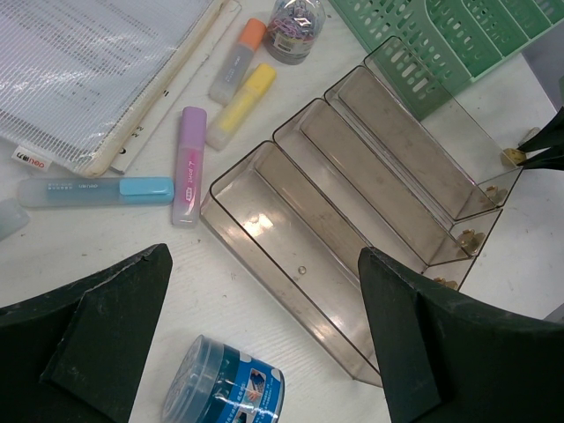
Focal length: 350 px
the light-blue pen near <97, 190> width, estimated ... 22 millimetres.
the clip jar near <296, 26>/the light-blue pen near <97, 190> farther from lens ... The clip jar.
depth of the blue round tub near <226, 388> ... 232 millimetres.
